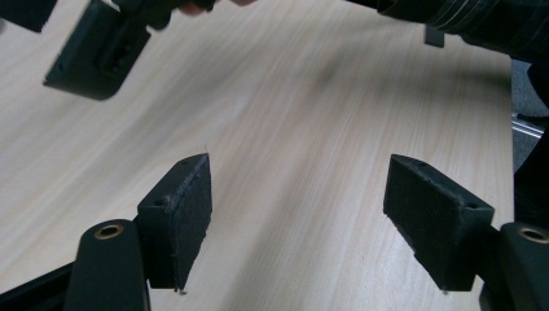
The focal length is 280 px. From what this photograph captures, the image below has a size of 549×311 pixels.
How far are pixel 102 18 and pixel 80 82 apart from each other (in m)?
0.028

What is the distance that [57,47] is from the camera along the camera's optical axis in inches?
11.29

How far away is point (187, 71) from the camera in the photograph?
0.904ft

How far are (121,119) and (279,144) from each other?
136 millimetres

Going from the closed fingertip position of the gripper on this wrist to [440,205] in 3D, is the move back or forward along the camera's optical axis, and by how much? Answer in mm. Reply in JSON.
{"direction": "back", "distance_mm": 39}

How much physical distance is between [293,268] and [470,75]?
27.2 cm

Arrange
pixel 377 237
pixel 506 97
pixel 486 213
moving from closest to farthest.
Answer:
pixel 486 213 → pixel 377 237 → pixel 506 97

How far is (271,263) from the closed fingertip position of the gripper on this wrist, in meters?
0.093

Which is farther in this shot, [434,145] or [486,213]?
[434,145]

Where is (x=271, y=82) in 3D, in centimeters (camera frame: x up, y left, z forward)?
(7.1, 0.3, 27.3)

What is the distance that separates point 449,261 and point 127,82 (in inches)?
11.12

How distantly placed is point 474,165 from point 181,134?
24.4 cm

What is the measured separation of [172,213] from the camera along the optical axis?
68 millimetres

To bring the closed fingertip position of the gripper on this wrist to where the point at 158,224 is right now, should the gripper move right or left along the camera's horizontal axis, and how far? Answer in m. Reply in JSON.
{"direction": "left", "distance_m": 0.038}

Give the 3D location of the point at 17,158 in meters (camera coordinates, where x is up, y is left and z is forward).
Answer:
(-0.002, 0.196, 0.213)

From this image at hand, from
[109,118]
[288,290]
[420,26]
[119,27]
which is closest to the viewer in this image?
[119,27]

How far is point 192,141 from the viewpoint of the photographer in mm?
230

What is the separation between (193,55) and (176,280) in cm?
26.4

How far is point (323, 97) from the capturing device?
264 mm

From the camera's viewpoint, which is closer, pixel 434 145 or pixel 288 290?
pixel 288 290

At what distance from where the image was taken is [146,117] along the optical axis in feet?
0.794

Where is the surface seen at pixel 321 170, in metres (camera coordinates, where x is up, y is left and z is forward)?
(-0.011, -0.037, 0.221)

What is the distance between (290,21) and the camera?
330 millimetres

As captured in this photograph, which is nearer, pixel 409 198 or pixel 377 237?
pixel 409 198

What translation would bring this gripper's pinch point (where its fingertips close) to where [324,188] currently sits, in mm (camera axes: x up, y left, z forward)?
(-17, -28, 99)

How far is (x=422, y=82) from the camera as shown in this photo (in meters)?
0.282

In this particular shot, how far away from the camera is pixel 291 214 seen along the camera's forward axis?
0.200 m
